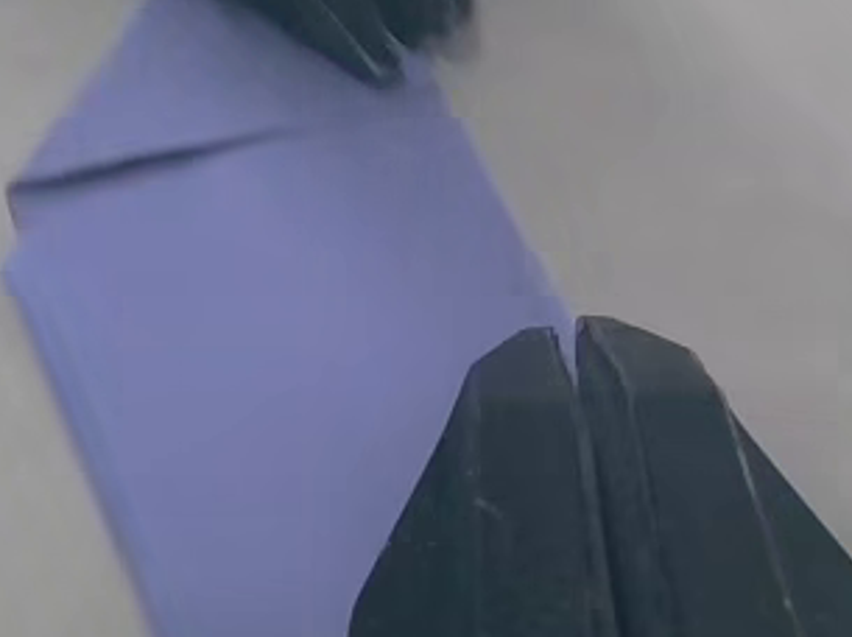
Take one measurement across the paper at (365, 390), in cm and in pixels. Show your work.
Physical size ≈ 4.7 cm
Edges: (105, 507), (559, 304)
Apparent size = √((559 - 105)² + (507 - 304)²) = 497 px
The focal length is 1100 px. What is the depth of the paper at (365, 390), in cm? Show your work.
Distance = focal length × physical size / apparent size = 1100 × 4.7 / 497 = 10.4 cm
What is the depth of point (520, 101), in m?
0.123
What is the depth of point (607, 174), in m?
0.119
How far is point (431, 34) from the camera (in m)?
0.123
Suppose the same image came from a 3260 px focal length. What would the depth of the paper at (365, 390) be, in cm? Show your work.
Distance = focal length × physical size / apparent size = 3260 × 4.7 / 497 = 30.8 cm
